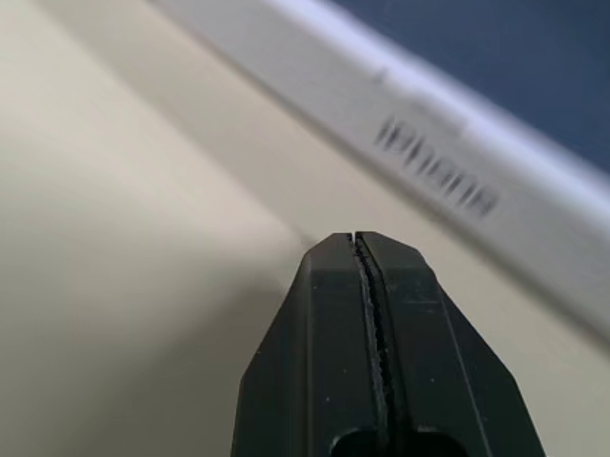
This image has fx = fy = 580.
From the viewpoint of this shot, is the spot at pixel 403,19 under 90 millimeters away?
No
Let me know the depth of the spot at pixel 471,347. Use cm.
6.7
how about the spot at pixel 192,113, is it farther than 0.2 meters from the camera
No
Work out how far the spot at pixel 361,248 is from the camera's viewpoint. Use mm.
84
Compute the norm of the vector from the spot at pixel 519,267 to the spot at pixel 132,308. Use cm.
7.0
